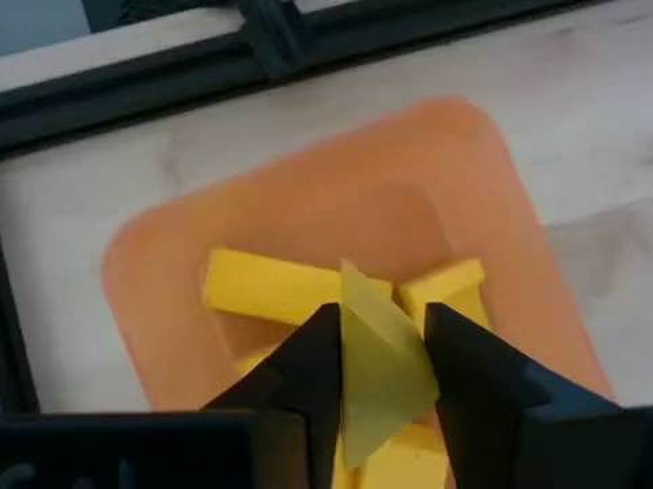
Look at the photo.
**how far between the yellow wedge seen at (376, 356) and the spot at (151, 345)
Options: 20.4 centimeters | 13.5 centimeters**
13.5 centimeters

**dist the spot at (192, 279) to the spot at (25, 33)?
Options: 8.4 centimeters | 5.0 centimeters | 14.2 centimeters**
14.2 centimeters

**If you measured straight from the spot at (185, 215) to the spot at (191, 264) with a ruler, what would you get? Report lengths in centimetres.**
2.2 centimeters

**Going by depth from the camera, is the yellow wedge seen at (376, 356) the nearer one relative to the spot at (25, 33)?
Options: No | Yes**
Yes

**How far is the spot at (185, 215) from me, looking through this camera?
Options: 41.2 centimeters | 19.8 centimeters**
19.8 centimeters

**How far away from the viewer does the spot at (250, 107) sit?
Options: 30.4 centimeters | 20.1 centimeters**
20.1 centimeters

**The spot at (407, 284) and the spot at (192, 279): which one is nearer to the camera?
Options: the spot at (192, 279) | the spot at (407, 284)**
the spot at (407, 284)

